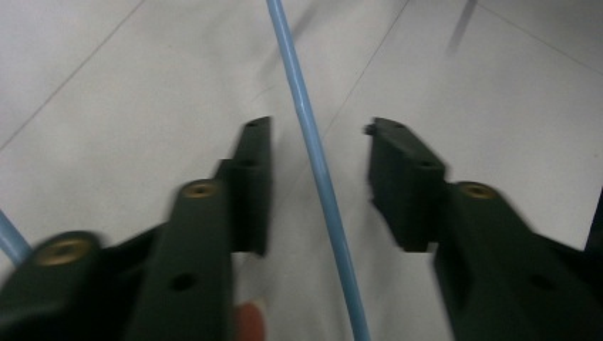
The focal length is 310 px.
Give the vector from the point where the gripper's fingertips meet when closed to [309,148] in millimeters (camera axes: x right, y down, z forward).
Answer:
(-2, -4, 8)

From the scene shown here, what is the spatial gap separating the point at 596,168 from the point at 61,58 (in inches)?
8.71

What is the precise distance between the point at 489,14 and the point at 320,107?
97 mm

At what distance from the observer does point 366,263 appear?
0.363ft

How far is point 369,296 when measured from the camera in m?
0.108

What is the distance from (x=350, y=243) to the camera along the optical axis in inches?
4.41

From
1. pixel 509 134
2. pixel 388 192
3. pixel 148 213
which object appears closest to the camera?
pixel 388 192

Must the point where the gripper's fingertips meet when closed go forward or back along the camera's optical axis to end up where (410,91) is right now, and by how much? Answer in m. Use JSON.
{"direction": "forward", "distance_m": 0.022}

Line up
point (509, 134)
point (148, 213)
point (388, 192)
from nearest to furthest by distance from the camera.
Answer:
point (388, 192), point (148, 213), point (509, 134)

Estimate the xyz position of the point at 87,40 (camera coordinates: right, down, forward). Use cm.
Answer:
(-8.4, -5.1, 12.0)

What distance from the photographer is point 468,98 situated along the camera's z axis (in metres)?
0.132

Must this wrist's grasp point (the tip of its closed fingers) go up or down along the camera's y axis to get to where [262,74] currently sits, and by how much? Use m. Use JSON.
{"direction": "up", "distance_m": 0.034}

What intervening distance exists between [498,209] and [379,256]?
5.3 centimetres

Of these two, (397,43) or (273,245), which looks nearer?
(273,245)

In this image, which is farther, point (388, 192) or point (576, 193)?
point (576, 193)

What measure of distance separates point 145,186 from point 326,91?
0.077 meters

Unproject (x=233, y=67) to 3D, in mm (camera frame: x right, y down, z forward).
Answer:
(-27, -42, 124)

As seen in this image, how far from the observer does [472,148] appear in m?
0.126

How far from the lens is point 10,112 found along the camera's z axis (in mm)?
110

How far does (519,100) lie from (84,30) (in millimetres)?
184

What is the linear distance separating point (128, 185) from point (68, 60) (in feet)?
0.185

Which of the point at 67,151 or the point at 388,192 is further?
the point at 67,151

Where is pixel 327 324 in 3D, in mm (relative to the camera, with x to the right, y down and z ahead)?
(9, 52, 104)

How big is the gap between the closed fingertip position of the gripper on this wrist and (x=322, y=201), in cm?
1.7

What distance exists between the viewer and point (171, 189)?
0.110 m

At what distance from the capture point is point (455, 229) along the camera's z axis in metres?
0.063

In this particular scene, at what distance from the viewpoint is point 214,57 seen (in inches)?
4.90
